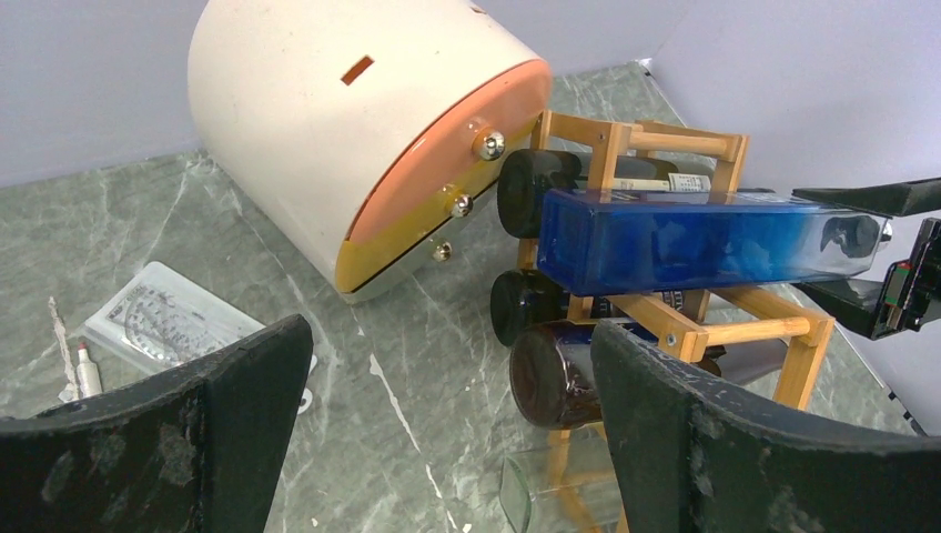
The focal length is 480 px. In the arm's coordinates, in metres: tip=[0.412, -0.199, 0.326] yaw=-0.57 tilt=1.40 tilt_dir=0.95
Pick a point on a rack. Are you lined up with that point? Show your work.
Rack: at (789, 321)
Going straight down, the gripper lands at: (357, 455)
Offset right in the picture ≈ 0.250 m
Offset up in the picture ≈ 0.065 m
Picture right, in the arm's axes = (cos(yaw), sin(yaw)) = (cos(-0.57), sin(-0.57)) = (0.842, -0.540)
Picture up, in the arm's axes = (-sin(yaw), cos(yaw)) = (0.540, 0.842)
Move = offset right × picture right + offset up × picture up = 0.250 × (0.842, -0.540) + 0.065 × (0.540, 0.842) = (0.246, -0.080) m
Goal = tip + move = (0.412, -0.199) + (0.246, -0.080) = (0.658, -0.279) m
Distance to move = √(0.246² + (-0.080)²) = 0.259 m
Lined up (within 0.02 m)? 0.259 ≥ 0.02, so no
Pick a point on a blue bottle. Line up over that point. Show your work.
Blue bottle: at (631, 241)
Going straight down, the gripper lands at: (357, 455)
Offset right in the picture ≈ 0.133 m
Offset up in the picture ≈ 0.101 m
Picture right, in the arm's axes = (cos(yaw), sin(yaw)) = (cos(-0.57), sin(-0.57)) = (0.842, -0.540)
Picture up, in the arm's axes = (-sin(yaw), cos(yaw)) = (0.540, 0.842)
Move = offset right × picture right + offset up × picture up = 0.133 × (0.842, -0.540) + 0.101 × (0.540, 0.842) = (0.167, 0.013) m
Goal = tip + move = (0.412, -0.199) + (0.167, 0.013) = (0.579, -0.186) m
Distance to move = √(0.167² + 0.013²) = 0.168 m
Already lined up (within 0.02 m)? 0.168 ≥ 0.02, so no
